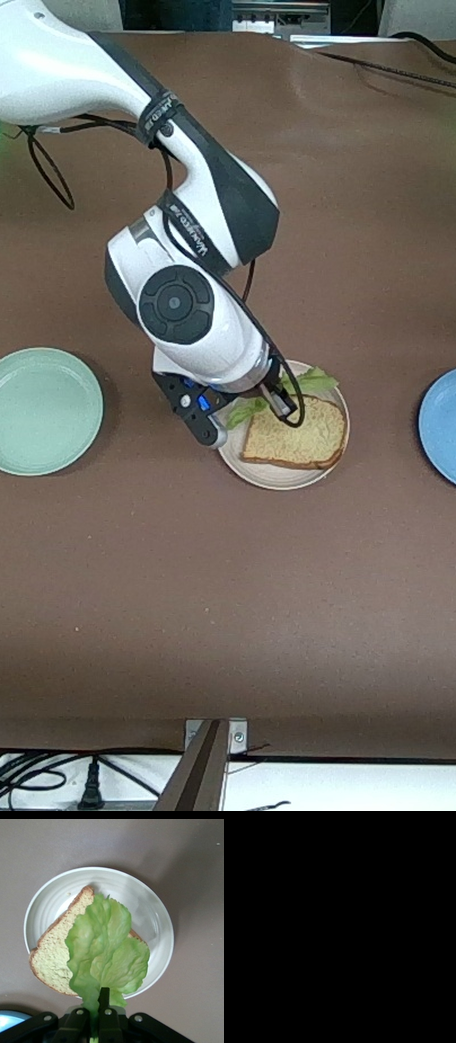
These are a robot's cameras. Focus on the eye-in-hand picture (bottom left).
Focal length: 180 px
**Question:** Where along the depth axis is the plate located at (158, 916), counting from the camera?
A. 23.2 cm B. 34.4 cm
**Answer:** A.

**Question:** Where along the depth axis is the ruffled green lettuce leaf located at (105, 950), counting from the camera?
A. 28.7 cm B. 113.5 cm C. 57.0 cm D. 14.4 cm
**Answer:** D.

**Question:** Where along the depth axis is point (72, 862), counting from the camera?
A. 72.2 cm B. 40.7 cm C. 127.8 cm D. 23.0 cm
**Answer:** D.

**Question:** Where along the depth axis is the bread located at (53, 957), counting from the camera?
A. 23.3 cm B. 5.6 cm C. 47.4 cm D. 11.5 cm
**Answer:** A.

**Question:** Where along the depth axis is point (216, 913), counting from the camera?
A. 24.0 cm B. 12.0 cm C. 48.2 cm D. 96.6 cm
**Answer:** A.

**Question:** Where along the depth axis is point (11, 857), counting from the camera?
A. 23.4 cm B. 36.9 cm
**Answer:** A.

